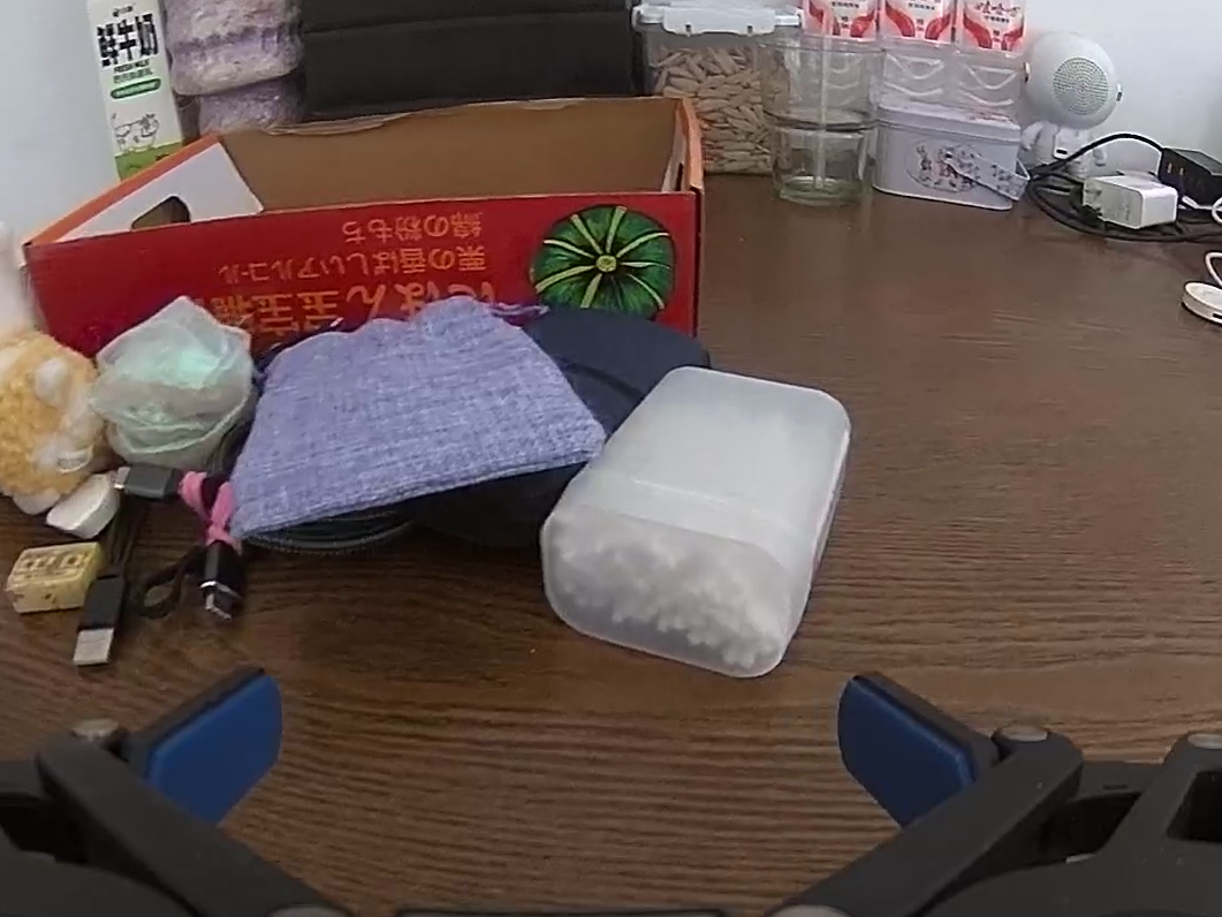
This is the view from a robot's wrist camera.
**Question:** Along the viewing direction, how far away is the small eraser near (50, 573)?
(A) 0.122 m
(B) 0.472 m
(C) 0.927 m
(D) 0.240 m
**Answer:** (D) 0.240 m

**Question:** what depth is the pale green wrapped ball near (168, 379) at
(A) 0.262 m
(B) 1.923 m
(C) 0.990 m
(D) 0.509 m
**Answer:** (A) 0.262 m

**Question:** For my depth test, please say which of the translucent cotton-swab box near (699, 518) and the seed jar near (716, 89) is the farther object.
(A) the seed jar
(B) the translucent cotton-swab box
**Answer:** (A) the seed jar

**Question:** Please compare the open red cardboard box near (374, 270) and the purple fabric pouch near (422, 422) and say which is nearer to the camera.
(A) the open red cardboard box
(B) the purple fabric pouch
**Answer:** (B) the purple fabric pouch

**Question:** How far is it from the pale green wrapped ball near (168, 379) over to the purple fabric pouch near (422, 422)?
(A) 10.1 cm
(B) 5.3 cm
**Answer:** (A) 10.1 cm

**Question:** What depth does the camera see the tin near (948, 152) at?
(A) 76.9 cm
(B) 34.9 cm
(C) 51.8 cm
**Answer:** (C) 51.8 cm

